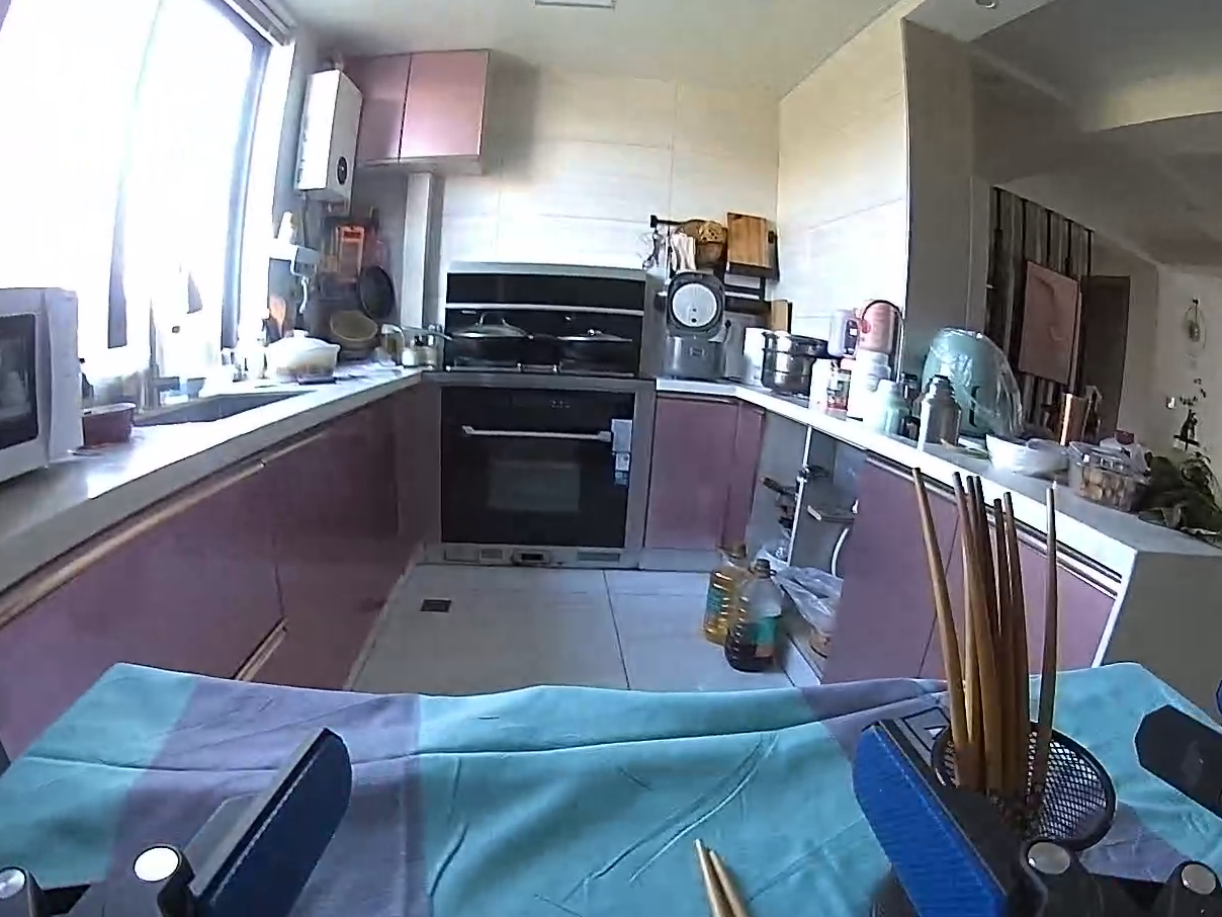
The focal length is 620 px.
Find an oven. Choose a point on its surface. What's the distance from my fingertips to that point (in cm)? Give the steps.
Where the fingertips would meet: pixel (599, 715), depth ≈ 13.1 cm
Oven: pixel (545, 457), depth ≈ 246.3 cm
Forward = object depth − fingertip depth = 246.3 − 13.1 = 233.2 cm
Right of the fingertips ≈ -21.8 cm
Down from the fingertips ≈ -41.2 cm
Total distance = √(forward² + right² + down²) = √(233.2² + (-21.8)² + (-41.2)²) = 237.8 cm
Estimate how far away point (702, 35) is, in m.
1.85
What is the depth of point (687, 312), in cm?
261.5
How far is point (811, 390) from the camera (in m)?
2.04
